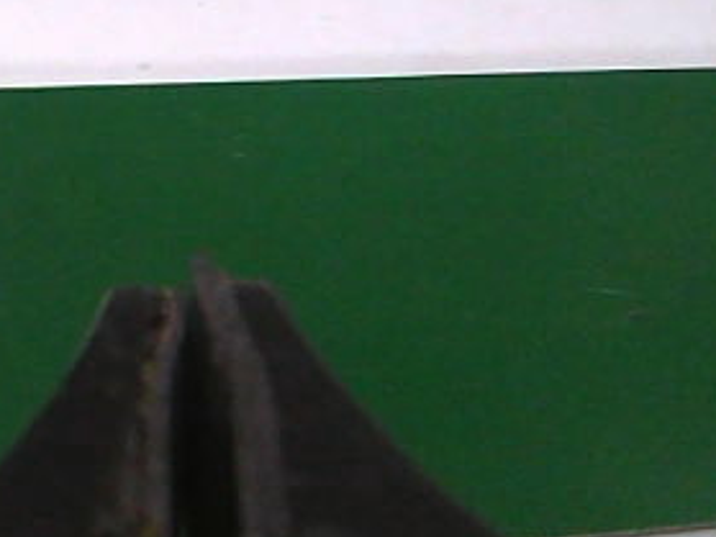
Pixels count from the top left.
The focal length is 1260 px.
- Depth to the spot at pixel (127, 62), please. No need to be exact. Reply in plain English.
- It's about 0.47 meters away.
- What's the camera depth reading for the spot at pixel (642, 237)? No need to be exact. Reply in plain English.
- Somewhere near 0.39 meters.
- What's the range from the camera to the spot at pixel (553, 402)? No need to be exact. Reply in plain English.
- 0.35 meters.
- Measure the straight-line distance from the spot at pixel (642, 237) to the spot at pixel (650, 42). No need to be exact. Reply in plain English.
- Straight line: 0.18 meters.
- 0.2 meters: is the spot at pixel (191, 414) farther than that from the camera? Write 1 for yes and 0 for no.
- 0
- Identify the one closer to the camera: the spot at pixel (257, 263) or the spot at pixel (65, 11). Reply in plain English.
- That's the spot at pixel (257, 263).
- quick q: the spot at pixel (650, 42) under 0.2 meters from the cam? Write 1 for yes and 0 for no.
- 0
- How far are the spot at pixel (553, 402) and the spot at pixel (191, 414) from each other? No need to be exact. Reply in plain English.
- ~0.24 meters
